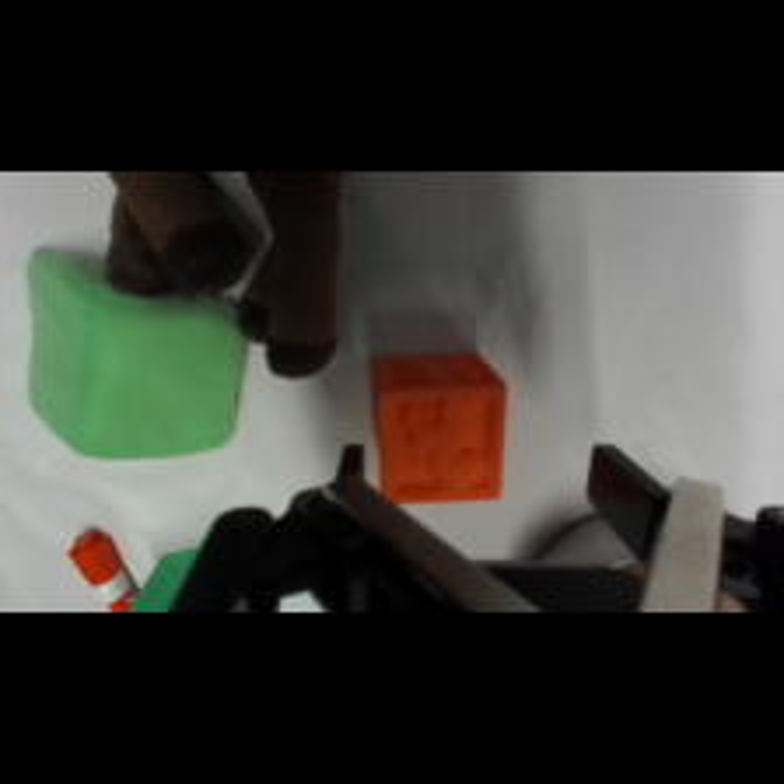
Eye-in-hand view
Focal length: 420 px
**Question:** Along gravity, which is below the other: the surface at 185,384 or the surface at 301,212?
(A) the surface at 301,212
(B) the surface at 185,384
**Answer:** (B) the surface at 185,384

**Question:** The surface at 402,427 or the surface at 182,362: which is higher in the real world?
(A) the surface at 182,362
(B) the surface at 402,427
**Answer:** (B) the surface at 402,427

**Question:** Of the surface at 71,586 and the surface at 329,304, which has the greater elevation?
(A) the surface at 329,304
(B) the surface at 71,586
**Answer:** (A) the surface at 329,304

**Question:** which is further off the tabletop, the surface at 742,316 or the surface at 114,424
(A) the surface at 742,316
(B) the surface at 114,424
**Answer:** (B) the surface at 114,424

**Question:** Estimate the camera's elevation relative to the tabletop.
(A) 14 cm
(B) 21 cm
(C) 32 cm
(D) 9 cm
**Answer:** (B) 21 cm

